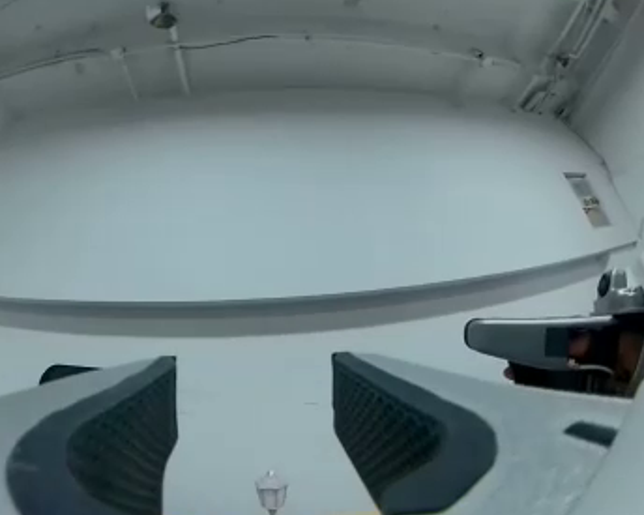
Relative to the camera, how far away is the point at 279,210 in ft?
5.128

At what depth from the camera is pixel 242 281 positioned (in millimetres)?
1360

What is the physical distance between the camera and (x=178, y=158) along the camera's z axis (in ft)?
5.134

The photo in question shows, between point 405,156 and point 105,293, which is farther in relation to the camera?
point 405,156

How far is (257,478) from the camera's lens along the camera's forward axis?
45.17 inches

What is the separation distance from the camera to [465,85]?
2.283 meters

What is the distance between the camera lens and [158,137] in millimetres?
1598

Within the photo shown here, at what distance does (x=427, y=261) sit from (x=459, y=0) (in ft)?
7.010

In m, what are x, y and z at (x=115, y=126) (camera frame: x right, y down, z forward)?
(-1.486, -0.949, 1.565)

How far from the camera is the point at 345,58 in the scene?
1.900 metres

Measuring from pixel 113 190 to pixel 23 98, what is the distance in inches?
59.33

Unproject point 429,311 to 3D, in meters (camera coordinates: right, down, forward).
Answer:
(0.618, 0.314, 1.641)

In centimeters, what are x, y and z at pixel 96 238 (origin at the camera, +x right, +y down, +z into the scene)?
(-123.5, -7.4, 125.1)

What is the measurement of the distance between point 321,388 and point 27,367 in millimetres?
1604

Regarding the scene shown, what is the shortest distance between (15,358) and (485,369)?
8.736ft

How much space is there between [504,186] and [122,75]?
3.059 meters

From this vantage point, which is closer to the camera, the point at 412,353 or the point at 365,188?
the point at 412,353

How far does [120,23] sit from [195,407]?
2.567 meters

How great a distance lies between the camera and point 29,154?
1.318 m

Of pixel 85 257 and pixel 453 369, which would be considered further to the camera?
pixel 453 369

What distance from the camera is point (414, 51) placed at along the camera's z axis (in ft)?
6.288
